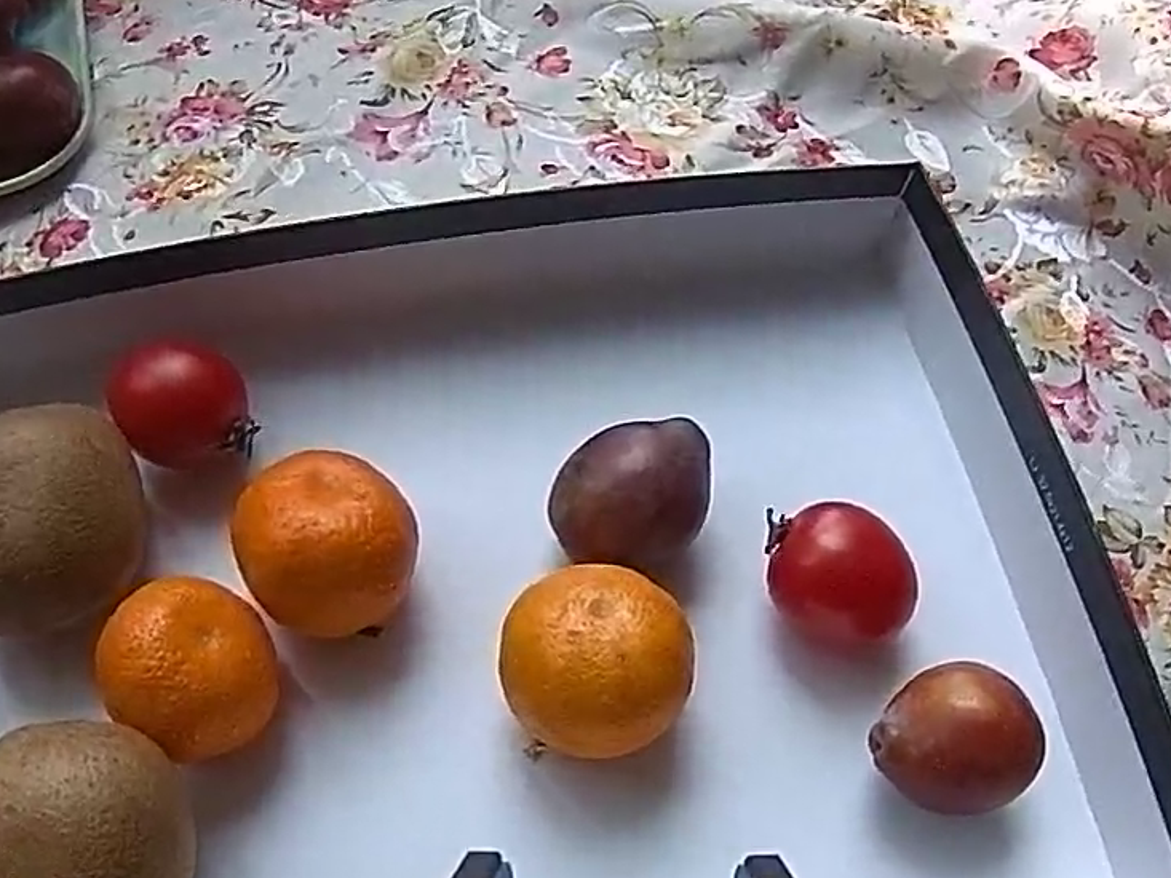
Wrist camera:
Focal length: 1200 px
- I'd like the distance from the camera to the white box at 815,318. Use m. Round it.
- In this image, the depth of the white box at 815,318 is roughly 0.34 meters.
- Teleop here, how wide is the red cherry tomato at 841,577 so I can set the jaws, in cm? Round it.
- In reality, the red cherry tomato at 841,577 is 4 centimeters wide.
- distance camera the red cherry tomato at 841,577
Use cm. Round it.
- The z-distance from the camera to the red cherry tomato at 841,577 is 28 centimeters.
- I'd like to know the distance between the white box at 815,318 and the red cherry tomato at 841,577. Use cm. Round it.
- The red cherry tomato at 841,577 lies at a distance from the white box at 815,318 of about 10 centimeters.
